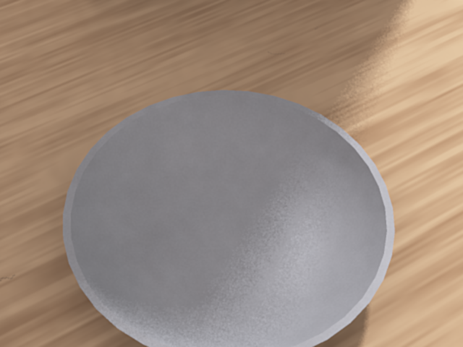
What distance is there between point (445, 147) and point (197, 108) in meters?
0.113

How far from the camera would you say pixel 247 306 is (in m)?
0.326

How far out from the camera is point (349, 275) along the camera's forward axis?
1.067ft

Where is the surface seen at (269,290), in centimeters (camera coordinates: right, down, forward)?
(1.5, 4.6, 33.0)

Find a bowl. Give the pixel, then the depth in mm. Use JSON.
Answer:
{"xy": [228, 223], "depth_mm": 349}

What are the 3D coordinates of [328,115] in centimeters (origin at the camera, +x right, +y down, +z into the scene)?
(4.5, -2.7, 39.2)

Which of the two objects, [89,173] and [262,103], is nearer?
[89,173]

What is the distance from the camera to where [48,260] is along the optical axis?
34.1 centimetres

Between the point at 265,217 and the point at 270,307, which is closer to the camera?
the point at 270,307

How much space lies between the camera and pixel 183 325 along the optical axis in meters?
0.316

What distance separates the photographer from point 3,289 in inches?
13.08

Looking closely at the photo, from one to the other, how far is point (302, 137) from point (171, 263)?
79mm

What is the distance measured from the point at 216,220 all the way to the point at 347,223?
0.054m

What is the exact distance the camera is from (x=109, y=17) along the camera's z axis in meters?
0.428

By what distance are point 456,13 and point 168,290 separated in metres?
0.219

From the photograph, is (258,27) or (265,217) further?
(258,27)

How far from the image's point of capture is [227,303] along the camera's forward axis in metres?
0.326

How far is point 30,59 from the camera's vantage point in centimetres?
40.9
